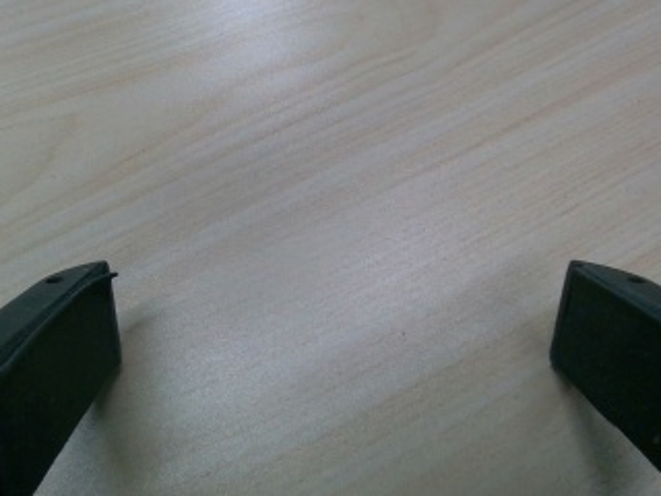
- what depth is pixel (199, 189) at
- 4.6 inches.
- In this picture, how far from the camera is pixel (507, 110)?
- 5.4 inches.
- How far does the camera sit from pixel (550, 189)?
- 4.9 inches.
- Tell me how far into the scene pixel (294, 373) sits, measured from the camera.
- 3.9 inches.
